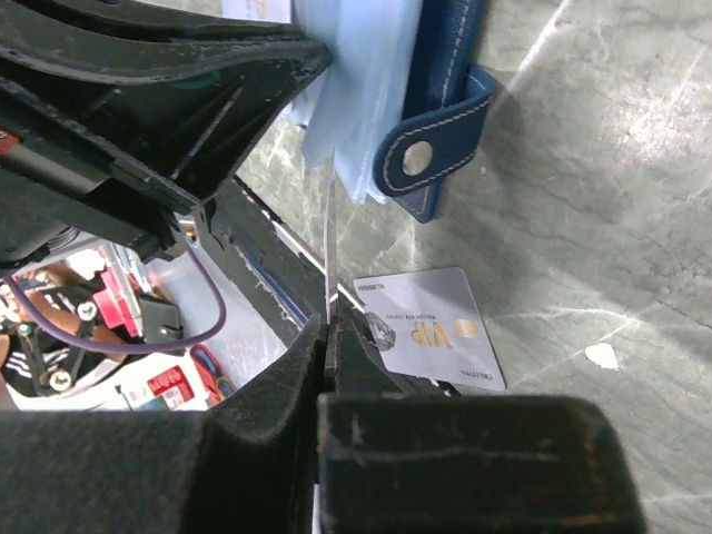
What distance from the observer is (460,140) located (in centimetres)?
14.1

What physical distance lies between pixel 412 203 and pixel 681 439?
0.113 meters

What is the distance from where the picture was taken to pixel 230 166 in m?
0.194

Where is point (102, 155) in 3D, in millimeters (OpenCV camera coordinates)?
(-77, -34, 145)

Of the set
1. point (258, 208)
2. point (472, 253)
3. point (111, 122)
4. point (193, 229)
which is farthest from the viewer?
point (193, 229)

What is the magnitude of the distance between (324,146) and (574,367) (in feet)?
0.406

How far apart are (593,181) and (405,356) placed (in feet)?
0.456

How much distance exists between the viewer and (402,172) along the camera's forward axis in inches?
5.15

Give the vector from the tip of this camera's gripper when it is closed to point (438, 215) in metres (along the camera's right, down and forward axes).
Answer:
(0.039, -0.038, 0.037)

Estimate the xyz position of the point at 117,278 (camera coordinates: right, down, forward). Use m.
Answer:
(-0.654, 0.032, 1.313)

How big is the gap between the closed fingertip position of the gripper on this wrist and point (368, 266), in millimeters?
96

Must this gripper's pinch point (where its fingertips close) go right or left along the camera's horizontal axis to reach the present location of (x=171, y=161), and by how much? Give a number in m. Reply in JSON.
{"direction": "left", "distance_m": 0.059}

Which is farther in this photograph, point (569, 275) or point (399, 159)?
point (569, 275)

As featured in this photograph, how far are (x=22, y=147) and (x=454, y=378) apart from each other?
0.594ft

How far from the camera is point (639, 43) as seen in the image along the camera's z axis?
108mm

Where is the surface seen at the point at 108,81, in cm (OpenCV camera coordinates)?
(-6.8, -5.1, 13.0)

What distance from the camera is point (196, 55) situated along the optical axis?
0.152 meters

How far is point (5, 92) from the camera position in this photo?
0.384 feet

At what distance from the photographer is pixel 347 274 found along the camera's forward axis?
0.264m

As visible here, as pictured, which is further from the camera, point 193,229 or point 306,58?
point 193,229

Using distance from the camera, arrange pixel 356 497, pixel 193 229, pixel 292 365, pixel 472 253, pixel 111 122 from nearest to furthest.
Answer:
pixel 356 497, pixel 292 365, pixel 111 122, pixel 472 253, pixel 193 229

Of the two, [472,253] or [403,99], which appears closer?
[403,99]

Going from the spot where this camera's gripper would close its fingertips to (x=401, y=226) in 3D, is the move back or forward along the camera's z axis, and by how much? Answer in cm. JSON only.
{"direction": "forward", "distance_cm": 5.8}

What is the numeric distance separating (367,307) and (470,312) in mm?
76

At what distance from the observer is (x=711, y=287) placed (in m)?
0.116

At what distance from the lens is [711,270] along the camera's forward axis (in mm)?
114

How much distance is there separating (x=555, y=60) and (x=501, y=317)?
9.1 centimetres
